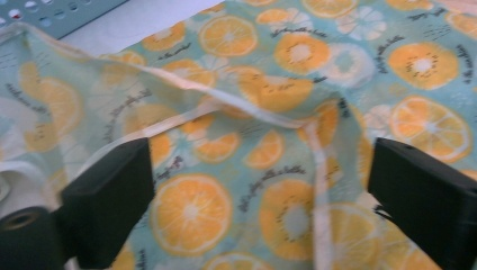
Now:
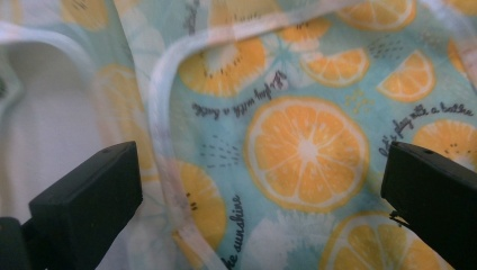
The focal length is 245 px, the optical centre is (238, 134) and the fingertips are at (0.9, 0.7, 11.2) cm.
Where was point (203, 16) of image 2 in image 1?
[118, 129]
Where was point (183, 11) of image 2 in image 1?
[103, 129]
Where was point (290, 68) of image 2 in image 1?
[185, 153]
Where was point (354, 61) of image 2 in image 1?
[229, 142]
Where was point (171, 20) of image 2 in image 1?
[94, 137]
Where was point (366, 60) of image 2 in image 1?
[237, 140]
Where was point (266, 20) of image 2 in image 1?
[166, 122]
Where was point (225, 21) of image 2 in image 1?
[137, 128]
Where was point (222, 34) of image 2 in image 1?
[135, 136]
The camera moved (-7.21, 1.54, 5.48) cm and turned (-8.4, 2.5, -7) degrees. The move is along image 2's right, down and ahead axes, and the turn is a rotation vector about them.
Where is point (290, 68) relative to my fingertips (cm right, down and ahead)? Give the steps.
Same point in image 1: (185, 153)
Lens distortion: small
With the camera's turn undone = (185, 153) rotated by (8.4, -2.5, 7) degrees = (174, 110)
Parallax in x = 174 - 290 = -116 px
Pixels from centre = 174 - 238 = -64 px
Depth = (focal length * move right - pixels from centre * move ahead) / parallax = (245 * (-7.21) - (-64) * 5.48) / (-116) = (-1766.45 - (-350.72)) / (-116) = -1415.73 / (-116) = 12.2 cm
Right of the camera = (x - centre x) * depth / focal length = (290 - 238) * 12.2 / 245 = 2.6 cm
Down from the camera = (y - centre y) * depth / focal length = (68 - 134) * 12.2 / 245 = -3.3 cm
Offset = (right, down, depth) - fingertips = (2.6, -3.3, 12.2) - (0.9, 0.7, 11.2) = (1.7, -4.0, 1.0) cm
Would closing now pinch that exact spot? no
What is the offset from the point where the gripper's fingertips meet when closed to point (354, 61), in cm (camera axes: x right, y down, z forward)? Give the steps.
Same point in image 1: (229, 142)
Lens distortion: small
With the camera's turn undone = (229, 142) rotated by (8.4, -2.5, 7) degrees = (219, 104)
Parallax in x = 219 - 354 = -135 px
Pixels from centre = 219 - 238 = -19 px
Depth = (focal length * move right - pixels from centre * move ahead) / parallax = (245 * (-7.21) - (-19) * 5.48) / (-135) = (-1766.45 - (-104.12)) / (-135) = -1662.33 / (-135) = 12.3 cm
Right of the camera = (x - centre x) * depth / focal length = (354 - 238) * 12.3 / 245 = 5.8 cm
Down from the camera = (y - centre y) * depth / focal length = (61 - 134) * 12.3 / 245 = -3.7 cm
Offset = (right, down, depth) - fingertips = (5.8, -3.7, 12.3) - (0.9, 0.7, 11.2) = (4.9, -4.4, 1.1) cm
Would closing now pinch that exact spot? no
